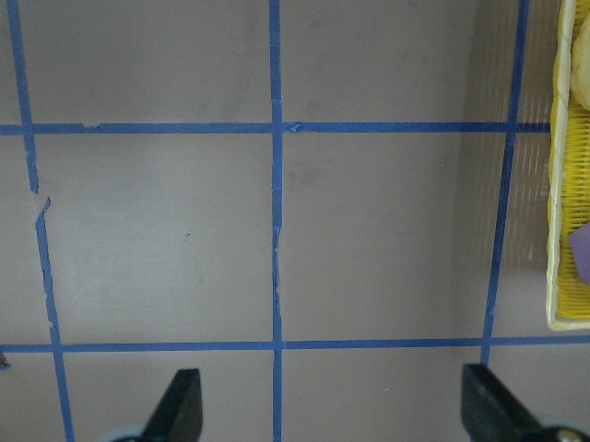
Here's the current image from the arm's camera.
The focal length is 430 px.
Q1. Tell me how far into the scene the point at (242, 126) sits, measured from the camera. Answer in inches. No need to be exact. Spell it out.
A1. Seventeen inches.

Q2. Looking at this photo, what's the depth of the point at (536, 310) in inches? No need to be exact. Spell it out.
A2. Nineteen inches.

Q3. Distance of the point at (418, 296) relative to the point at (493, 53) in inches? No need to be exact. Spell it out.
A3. Ten inches.

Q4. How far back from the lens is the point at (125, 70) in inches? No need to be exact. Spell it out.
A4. Sixteen inches.

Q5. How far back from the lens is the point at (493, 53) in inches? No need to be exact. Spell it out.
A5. Sixteen inches.

